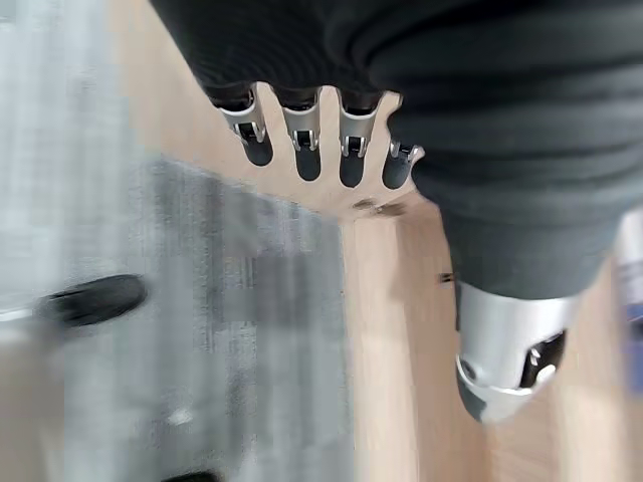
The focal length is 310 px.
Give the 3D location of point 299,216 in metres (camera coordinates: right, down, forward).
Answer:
(-0.065, -0.090, 0.680)

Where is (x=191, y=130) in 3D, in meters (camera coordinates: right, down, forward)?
(-0.202, -0.186, 0.460)

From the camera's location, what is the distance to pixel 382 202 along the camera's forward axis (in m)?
0.59

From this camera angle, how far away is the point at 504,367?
70 millimetres

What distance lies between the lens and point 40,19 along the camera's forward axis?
54.6 cm

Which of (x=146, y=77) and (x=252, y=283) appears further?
(x=252, y=283)

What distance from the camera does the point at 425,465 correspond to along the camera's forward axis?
0.63m

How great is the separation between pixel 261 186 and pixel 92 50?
1.253ft

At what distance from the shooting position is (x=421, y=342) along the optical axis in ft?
2.16

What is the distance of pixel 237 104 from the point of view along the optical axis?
112 millimetres

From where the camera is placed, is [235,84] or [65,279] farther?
[65,279]

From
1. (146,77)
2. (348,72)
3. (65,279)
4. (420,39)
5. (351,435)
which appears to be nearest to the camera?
(420,39)

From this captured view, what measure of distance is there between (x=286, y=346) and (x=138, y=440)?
0.931 ft

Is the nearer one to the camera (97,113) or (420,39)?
(420,39)

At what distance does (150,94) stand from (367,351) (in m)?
0.58

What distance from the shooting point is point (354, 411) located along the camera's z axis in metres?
0.67

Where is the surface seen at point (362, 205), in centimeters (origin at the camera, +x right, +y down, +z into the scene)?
(6.4, -10.3, 61.9)

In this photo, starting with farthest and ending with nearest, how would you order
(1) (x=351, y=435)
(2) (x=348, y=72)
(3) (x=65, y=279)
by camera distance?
(1) (x=351, y=435)
(3) (x=65, y=279)
(2) (x=348, y=72)

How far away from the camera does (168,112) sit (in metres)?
0.42

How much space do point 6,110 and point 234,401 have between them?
62.4cm

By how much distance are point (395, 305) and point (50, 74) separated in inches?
29.70

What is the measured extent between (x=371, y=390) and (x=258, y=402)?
23.3 cm

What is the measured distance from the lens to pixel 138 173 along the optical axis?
0.57 m
